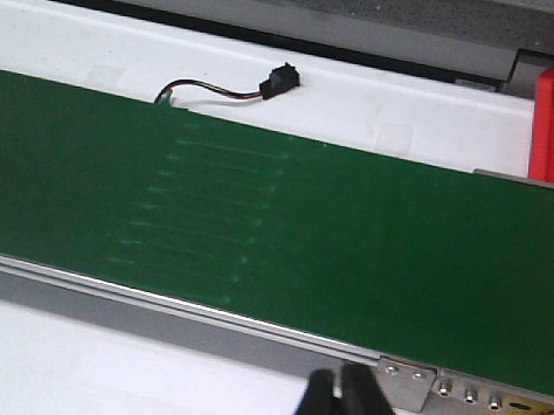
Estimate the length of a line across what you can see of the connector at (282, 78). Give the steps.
Actual span: about 3.9 cm
Opposite edges: (260, 89), (297, 72)
Span in the image = sqrt((297 - 260)^2 + (89 - 72)^2) = 41 px
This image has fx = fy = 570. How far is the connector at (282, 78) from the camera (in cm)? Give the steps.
Depth = focal length * actual span / span in the image = 570 * 3.9 / 41 = 54.2 cm
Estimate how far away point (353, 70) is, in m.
0.563
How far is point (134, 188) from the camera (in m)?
0.383
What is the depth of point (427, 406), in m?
0.383
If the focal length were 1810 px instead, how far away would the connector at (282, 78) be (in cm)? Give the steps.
Depth = focal length * actual span / span in the image = 1810 * 3.9 / 41 = 172.2 cm
